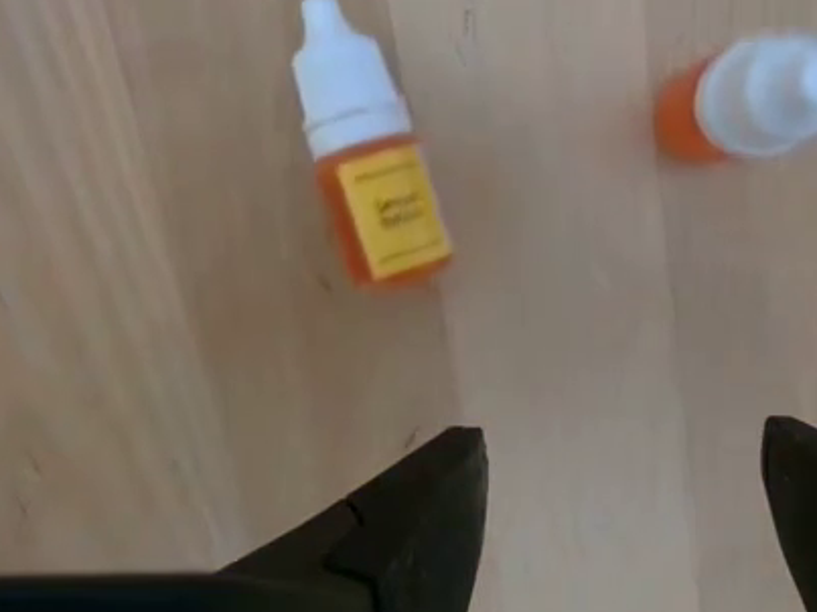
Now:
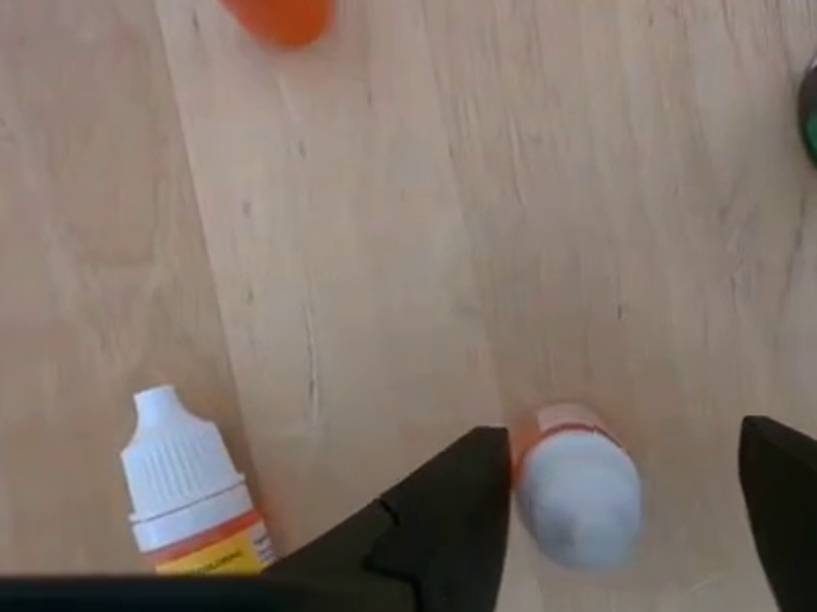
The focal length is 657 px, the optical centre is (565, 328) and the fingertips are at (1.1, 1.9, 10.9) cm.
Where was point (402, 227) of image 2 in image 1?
out of view
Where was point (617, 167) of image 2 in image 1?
out of view
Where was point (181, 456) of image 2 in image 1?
[346, 67]
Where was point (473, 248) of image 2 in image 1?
out of view
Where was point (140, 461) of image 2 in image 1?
[310, 67]
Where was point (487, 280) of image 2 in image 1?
out of view
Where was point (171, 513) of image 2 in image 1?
[342, 119]
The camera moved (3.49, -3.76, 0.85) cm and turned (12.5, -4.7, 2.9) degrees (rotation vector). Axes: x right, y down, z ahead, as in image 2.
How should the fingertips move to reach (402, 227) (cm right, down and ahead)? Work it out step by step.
In image 1: out of view, so can't triangulate
Depth by eye: about 12.1 cm
Right of the camera = (x - centre x) * depth / focal length = (402 - 565) * 12.1 / 657 = -3.0 cm
Down from the camera = (y - centre y) * depth / focal length = (227 - 328) * 12.1 / 657 = -1.9 cm
From the fingertips = (right, down, depth) - fingertips = (-3.0, -1.9, 12.1) - (1.1, 1.9, 10.9) = (-4.1, -3.8, 1.2) cm
Between the fingers? no
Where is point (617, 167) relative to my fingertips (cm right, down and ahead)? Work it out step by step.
In image 1: out of view, so can't triangulate
Depth by eye: about 12.4 cm
Right of the camera = (x - centre x) * depth / focal length = (617 - 565) * 12.4 / 657 = 1.0 cm
Down from the camera = (y - centre y) * depth / focal length = (167 - 328) * 12.4 / 657 = -3.0 cm
From the fingertips = (right, down, depth) - fingertips = (1.0, -3.0, 12.4) - (1.1, 1.9, 10.9) = (-0.1, -4.9, 1.5) cm
Between the fingers? no
